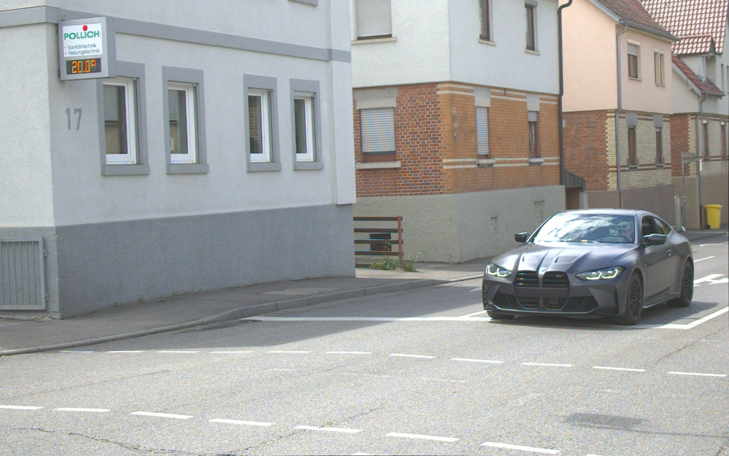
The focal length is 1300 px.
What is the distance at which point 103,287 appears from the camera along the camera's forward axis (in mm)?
18474

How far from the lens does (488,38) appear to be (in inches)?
1279

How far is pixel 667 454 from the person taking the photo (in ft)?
26.1

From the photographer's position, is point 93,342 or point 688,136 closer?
point 93,342

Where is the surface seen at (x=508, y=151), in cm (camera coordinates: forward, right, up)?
(3383, 381, 185)

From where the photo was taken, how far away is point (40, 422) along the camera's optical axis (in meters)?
9.15

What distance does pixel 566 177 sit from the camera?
38220mm

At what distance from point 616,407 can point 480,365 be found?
2.58 meters

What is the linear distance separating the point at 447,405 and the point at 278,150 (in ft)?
45.6

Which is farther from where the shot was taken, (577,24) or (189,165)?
(577,24)

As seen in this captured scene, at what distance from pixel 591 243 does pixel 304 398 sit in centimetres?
860

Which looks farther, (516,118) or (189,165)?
(516,118)

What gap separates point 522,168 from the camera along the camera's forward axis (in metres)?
34.8

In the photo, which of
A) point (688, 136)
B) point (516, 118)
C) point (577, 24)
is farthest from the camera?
point (688, 136)

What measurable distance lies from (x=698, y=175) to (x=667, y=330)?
42.9 m

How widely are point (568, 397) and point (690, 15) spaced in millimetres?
54681

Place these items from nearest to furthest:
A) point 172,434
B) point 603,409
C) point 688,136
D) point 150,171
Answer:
1. point 172,434
2. point 603,409
3. point 150,171
4. point 688,136

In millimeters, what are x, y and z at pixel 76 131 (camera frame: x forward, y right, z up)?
(18111, -3977, 1272)

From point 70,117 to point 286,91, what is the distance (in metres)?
6.11

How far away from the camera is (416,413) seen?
942cm

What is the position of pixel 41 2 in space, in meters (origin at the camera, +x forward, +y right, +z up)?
(17.78, -4.38, 3.00)

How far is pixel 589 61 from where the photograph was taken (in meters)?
44.9

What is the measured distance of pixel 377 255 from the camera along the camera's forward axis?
2909 cm
